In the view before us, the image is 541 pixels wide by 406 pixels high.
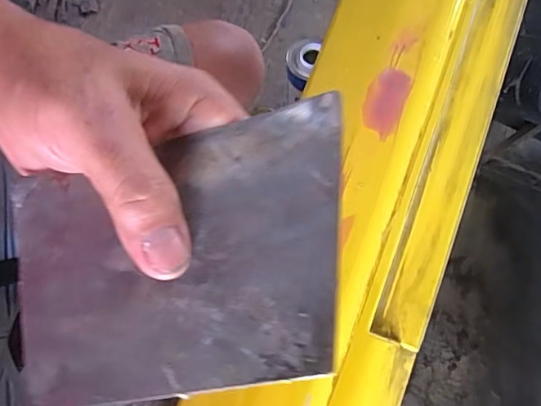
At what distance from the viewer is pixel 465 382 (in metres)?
0.859

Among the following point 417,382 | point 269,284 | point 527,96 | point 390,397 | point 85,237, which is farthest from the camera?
point 417,382

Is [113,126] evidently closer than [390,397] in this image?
Yes

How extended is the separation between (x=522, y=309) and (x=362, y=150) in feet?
2.607

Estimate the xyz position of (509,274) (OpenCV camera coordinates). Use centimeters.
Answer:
(45.3, 13.5, 92.7)

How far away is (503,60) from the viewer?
285 millimetres

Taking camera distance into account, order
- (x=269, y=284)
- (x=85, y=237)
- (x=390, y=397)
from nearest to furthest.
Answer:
(x=269, y=284), (x=85, y=237), (x=390, y=397)

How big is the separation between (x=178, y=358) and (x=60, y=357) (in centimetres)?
4.8

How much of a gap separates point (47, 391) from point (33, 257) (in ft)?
0.178

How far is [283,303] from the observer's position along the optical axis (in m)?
0.164

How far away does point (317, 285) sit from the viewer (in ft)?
0.536

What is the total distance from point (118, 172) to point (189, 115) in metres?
0.042

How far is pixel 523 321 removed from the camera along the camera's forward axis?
2.932 feet

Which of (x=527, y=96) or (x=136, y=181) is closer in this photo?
(x=136, y=181)

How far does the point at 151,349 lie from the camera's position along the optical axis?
172mm

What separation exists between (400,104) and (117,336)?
18.4 cm

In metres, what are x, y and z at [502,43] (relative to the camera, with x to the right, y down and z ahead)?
(0.135, -0.092, 0.289)

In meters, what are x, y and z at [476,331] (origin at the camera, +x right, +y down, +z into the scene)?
(0.372, 0.231, 0.884)

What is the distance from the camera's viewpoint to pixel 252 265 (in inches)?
6.80

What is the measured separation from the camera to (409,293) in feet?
0.823

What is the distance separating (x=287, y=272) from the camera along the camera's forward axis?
16.8 centimetres

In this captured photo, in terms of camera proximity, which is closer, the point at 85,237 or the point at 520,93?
the point at 85,237
